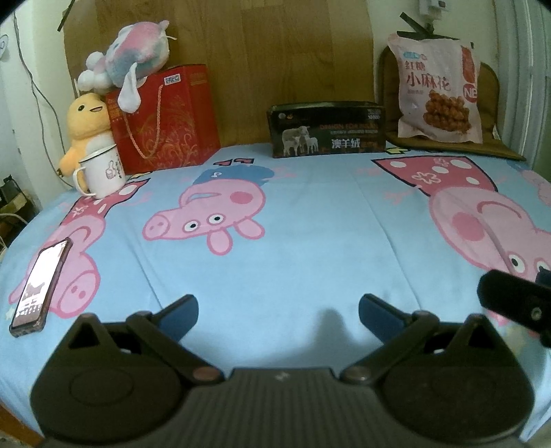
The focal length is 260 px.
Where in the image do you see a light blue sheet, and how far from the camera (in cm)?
(292,247), 23.2 cm

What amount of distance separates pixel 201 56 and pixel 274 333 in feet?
1.787

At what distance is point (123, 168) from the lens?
0.429 metres

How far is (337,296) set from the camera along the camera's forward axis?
184 millimetres

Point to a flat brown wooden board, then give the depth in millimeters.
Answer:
(275, 62), 441 millimeters

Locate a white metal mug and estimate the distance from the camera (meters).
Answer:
(101,172), 0.375 meters

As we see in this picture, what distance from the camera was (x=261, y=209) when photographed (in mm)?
289

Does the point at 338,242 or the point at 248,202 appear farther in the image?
the point at 248,202

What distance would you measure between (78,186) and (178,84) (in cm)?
25.8

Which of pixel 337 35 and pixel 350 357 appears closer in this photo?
pixel 350 357

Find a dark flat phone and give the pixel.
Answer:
(41, 282)

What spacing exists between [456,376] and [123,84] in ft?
1.783

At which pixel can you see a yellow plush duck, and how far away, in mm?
(86, 127), 372 mm

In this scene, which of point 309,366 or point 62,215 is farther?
point 62,215

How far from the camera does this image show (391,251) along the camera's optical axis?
0.213 m

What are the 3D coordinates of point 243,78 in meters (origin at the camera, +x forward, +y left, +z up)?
(0.462, 0.080, 0.333)

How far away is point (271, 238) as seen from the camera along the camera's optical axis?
0.808ft

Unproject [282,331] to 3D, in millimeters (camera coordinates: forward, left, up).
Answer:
(165, 0, -64)

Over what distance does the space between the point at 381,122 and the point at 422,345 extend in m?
0.404

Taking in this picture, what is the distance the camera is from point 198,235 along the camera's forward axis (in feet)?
0.860

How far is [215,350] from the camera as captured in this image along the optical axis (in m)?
0.157

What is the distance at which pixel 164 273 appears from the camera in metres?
0.221

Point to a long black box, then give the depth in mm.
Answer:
(327, 128), 392 mm
